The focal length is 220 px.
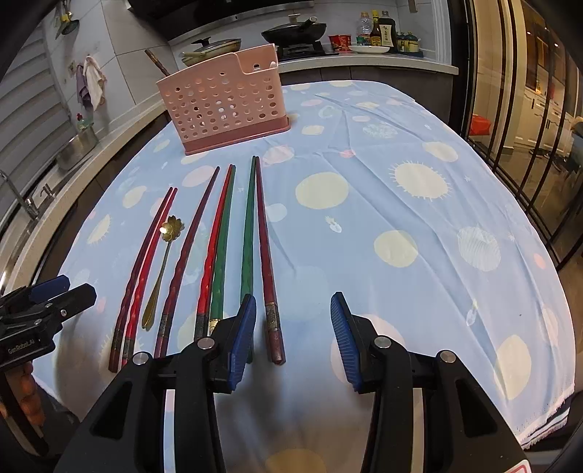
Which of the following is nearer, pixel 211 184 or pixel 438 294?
pixel 438 294

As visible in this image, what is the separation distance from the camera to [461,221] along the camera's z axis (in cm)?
16.0

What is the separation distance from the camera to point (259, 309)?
145mm

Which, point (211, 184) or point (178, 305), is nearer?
point (178, 305)

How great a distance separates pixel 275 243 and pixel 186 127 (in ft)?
0.89

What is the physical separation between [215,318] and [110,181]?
657 mm

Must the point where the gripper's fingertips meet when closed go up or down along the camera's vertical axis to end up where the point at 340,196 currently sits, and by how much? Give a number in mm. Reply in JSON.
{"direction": "up", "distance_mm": 81}

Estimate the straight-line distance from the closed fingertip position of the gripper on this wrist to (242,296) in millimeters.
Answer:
43

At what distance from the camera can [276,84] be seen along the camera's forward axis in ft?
0.87

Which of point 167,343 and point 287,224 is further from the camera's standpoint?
point 287,224

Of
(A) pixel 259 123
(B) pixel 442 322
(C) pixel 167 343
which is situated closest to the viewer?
(B) pixel 442 322

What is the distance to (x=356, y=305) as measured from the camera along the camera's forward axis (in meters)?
0.14

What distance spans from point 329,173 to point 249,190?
3.37 inches

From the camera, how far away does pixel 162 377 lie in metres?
0.06

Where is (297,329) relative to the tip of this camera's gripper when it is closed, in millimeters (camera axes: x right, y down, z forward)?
(1, 16, 4)

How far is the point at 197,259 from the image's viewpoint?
7.19 inches

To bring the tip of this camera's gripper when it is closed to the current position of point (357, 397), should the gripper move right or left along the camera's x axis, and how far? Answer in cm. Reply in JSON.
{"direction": "right", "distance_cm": 3.4}

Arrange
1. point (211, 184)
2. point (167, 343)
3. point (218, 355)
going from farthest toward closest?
point (211, 184)
point (167, 343)
point (218, 355)

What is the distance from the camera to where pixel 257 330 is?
0.14 m

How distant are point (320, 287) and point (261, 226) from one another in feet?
0.25

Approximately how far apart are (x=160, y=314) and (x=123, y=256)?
0.368ft

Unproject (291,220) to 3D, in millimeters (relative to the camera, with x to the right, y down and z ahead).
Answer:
(-1, -20, 192)

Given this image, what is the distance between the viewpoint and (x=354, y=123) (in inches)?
11.78

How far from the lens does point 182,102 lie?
0.26m

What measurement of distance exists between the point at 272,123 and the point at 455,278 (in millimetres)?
313

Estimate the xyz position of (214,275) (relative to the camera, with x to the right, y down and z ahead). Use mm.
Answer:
(-61, 24, 166)

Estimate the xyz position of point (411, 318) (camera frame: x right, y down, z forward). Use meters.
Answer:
(0.074, 0.046, 0.123)
